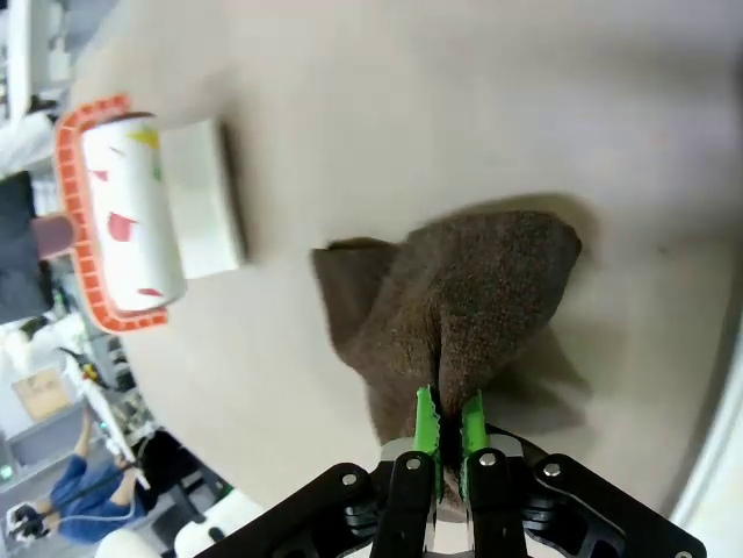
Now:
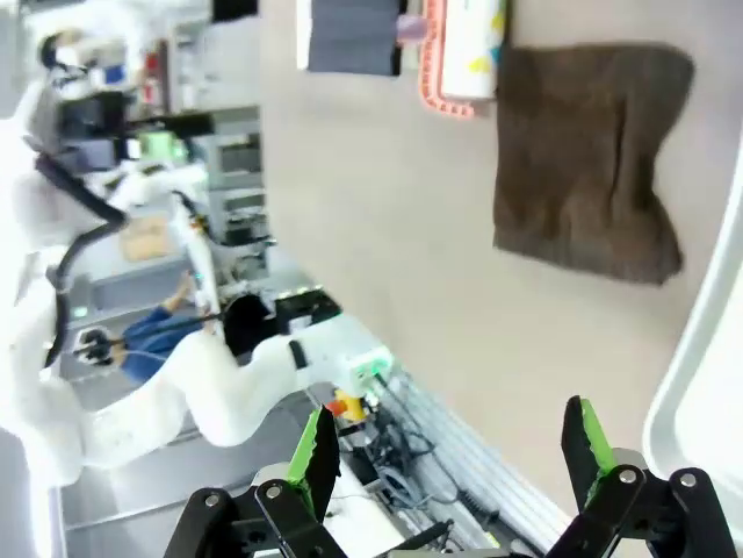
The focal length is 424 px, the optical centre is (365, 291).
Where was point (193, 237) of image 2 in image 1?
[87, 387]
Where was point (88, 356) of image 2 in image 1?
[25, 533]
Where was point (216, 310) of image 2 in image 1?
[131, 458]
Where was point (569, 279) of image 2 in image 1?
hidden
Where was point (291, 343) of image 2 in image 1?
[211, 530]
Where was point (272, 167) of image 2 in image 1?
[129, 350]
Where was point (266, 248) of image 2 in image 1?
hidden
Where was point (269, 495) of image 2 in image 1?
on the gripper
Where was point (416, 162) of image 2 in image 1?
[269, 380]
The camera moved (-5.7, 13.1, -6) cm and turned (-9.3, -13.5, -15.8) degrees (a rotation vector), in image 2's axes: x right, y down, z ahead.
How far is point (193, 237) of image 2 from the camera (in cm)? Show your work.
Same point in image 1: (87, 387)
Lens distortion: too large to triangulate
Estimated depth ≈ 231.5 cm
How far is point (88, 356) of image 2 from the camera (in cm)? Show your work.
Same point in image 1: (25, 533)
Lens distortion: too large to triangulate
Estimated depth ≈ 188.4 cm
